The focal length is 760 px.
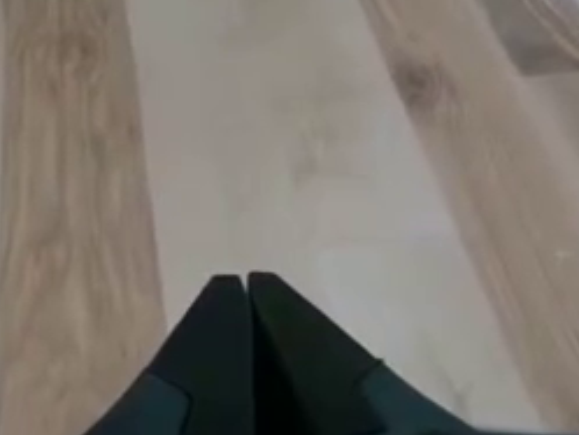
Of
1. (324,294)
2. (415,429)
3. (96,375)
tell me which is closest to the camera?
(415,429)

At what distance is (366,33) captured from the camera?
11.17 inches

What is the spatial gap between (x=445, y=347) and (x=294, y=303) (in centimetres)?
12.5

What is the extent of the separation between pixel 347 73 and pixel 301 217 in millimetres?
66

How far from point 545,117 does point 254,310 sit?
7.81 inches

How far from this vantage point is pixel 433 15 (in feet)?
0.96

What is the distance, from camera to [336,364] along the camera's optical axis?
0.08 metres

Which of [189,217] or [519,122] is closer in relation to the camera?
[189,217]

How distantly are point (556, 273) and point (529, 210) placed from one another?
2.2 cm

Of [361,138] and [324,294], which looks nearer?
[324,294]

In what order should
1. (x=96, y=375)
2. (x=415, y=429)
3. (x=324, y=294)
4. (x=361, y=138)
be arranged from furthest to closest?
(x=361, y=138) > (x=324, y=294) > (x=96, y=375) > (x=415, y=429)

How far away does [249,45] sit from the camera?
10.86 inches

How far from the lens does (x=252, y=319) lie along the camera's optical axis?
89mm

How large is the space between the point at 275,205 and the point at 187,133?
4.0cm

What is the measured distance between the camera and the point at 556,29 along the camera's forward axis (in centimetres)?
29.2

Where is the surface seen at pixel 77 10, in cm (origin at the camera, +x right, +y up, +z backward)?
(-8.2, 8.0, -28.1)

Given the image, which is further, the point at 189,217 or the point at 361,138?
the point at 361,138

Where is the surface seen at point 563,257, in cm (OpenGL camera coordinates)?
(7.6, -1.1, -23.2)

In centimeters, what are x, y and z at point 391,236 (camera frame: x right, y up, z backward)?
(2.9, -0.5, -23.1)

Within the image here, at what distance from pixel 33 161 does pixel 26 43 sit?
2.33 inches

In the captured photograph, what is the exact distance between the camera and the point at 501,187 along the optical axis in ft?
0.81

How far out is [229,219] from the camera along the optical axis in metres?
0.23

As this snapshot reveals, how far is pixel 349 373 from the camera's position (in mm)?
75
